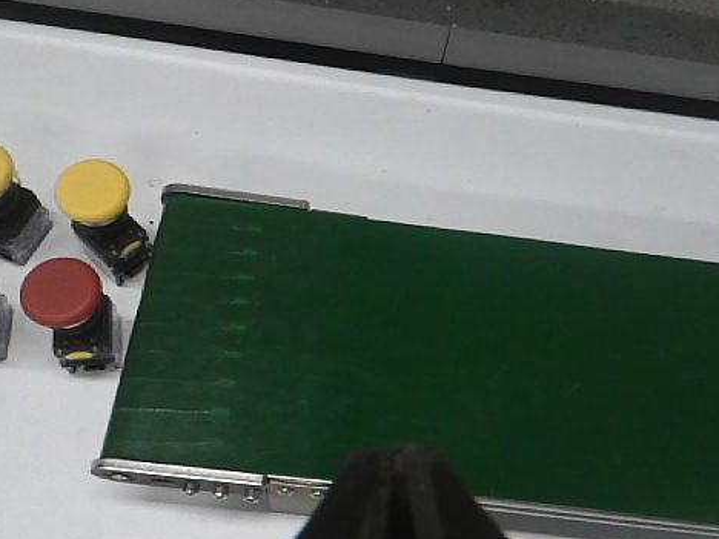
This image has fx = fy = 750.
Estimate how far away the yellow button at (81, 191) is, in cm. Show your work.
True size ≈ 3.6 cm
Edges: (56, 191), (128, 191)
Size in the image = 128 - 56 = 72 px
Depth = focal length * true size / size in the image = 750 * 3.6 / 72 = 37.5 cm
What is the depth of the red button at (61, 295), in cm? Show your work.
True size ≈ 3.6 cm
Edges: (61, 258), (61, 327)
Size in the image = 327 - 258 = 69 px
Depth = focal length * true size / size in the image = 750 * 3.6 / 69 = 39.1 cm
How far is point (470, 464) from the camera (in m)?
0.367
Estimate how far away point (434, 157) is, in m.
0.523
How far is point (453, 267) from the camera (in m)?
0.410
